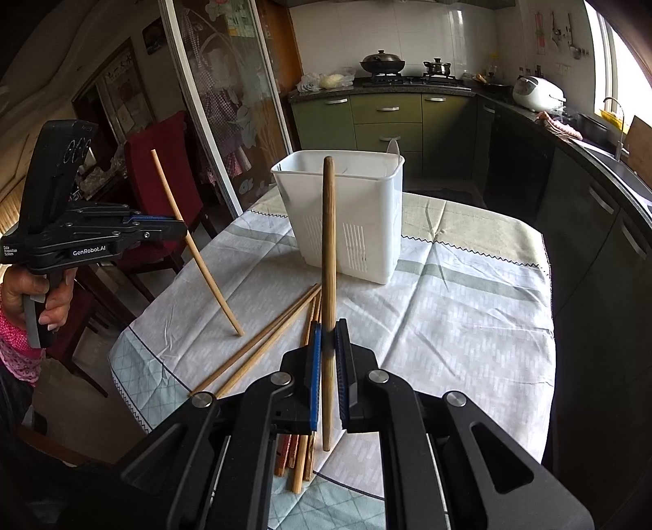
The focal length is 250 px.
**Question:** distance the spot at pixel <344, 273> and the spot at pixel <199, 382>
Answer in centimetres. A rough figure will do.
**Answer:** 25cm

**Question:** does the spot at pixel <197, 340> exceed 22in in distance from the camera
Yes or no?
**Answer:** no

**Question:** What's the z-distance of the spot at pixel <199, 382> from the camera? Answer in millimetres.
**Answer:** 269mm

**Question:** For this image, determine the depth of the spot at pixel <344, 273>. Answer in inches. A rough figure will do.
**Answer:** 14in

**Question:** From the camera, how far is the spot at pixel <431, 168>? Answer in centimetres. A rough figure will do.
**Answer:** 162cm

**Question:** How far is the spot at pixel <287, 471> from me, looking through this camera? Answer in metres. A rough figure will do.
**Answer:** 0.19m

